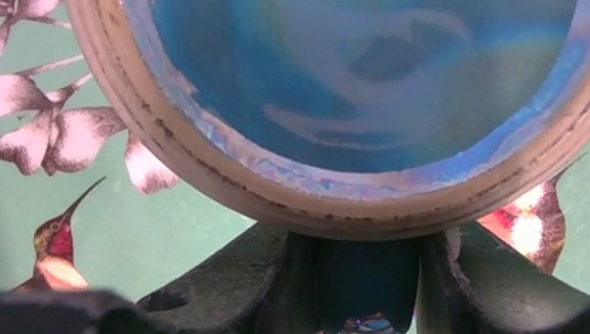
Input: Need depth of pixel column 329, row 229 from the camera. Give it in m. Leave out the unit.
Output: 0.094
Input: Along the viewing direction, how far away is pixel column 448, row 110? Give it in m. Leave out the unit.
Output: 0.086
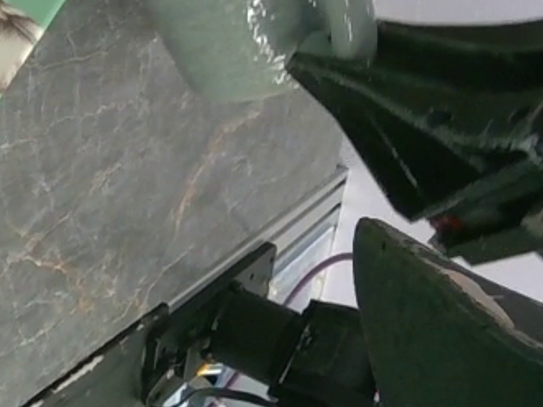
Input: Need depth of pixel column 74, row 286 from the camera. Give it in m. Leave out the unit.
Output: 0.392
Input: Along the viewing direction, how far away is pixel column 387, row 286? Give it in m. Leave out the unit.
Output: 0.129
